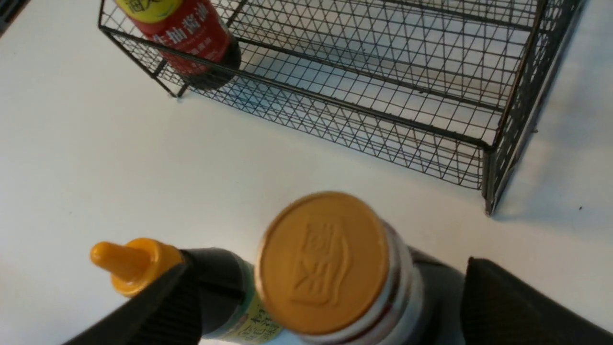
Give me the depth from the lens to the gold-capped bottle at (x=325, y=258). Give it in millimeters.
101 mm.
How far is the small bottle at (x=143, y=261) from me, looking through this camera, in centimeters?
21.3 cm.
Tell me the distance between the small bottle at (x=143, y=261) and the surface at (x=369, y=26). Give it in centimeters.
35.4 cm.
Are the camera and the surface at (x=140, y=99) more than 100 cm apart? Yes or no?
No.
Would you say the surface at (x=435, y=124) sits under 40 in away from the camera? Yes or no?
Yes.
